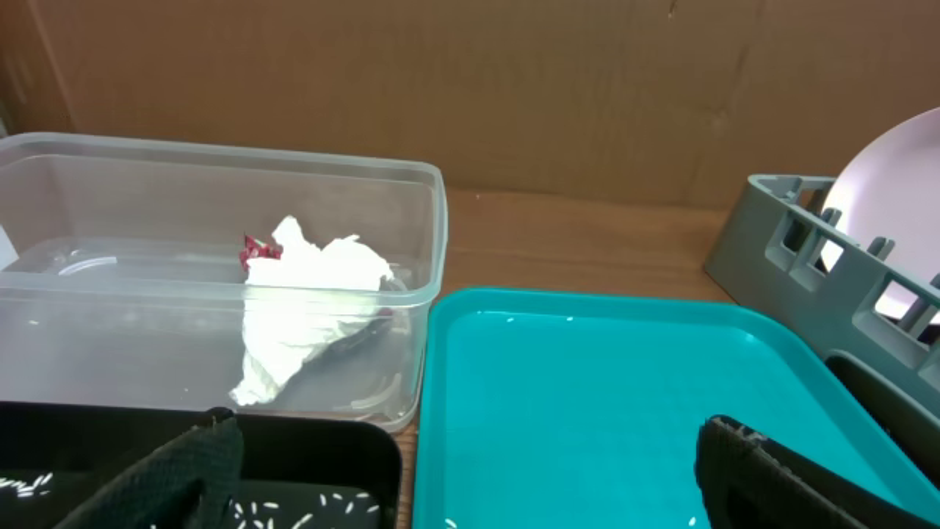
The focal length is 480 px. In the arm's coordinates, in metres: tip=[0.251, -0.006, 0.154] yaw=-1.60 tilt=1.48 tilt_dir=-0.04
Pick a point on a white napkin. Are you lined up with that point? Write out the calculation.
White napkin: pixel (291, 328)
Where the gripper would land if lowered vertically: below the image
Error right in the image ≈ -0.096 m
Error up in the image ≈ 0.165 m
Image right, in the arm's axes = (cos(yaw), sin(yaw)) = (cos(-1.60), sin(-1.60)) = (-0.029, -1.000)
Image up, in the arm's axes = (-sin(yaw), cos(yaw)) = (1.000, -0.029)
Move = error right · image right + error up · image up = -0.096 · (-0.029, -1.000) + 0.165 · (1.000, -0.029) = (0.168, 0.091) m
Goal = tip + move = (0.251, -0.006) + (0.168, 0.091) = (0.419, 0.085) m
Distance to move = √(0.168² + 0.091²) = 0.191 m
Lined up (within 0.02 m)? 0.191 ≥ 0.02, so no
